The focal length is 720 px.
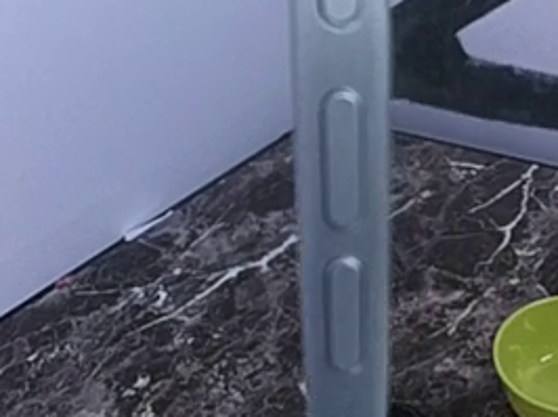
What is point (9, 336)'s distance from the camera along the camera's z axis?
617 mm

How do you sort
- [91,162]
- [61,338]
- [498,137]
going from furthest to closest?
1. [498,137]
2. [91,162]
3. [61,338]

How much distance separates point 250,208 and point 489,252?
25.5 centimetres

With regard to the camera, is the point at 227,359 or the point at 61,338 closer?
the point at 227,359

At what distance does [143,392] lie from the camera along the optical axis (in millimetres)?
542

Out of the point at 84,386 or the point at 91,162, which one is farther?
the point at 91,162

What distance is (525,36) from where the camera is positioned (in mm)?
748

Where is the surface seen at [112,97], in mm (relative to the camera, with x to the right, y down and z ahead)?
(-170, -110, 711)

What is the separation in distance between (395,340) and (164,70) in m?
0.38

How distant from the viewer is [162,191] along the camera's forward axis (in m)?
0.79

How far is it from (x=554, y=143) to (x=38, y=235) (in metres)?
0.56

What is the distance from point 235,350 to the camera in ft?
1.87

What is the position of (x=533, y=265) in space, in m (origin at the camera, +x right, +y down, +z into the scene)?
(0.221, 0.052, 0.601)

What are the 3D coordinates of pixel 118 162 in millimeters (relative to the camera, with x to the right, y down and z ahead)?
(-167, -46, 736)

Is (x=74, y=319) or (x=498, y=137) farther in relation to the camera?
(x=498, y=137)

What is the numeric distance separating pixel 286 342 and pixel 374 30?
20.91 inches

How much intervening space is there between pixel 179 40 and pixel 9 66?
20.6 cm

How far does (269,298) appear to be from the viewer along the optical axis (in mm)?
622

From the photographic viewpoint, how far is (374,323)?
0.06 metres

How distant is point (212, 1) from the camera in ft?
2.55

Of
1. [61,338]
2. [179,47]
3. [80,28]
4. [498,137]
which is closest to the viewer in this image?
[61,338]

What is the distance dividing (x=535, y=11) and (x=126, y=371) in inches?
21.69

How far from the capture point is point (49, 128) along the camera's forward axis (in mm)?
664
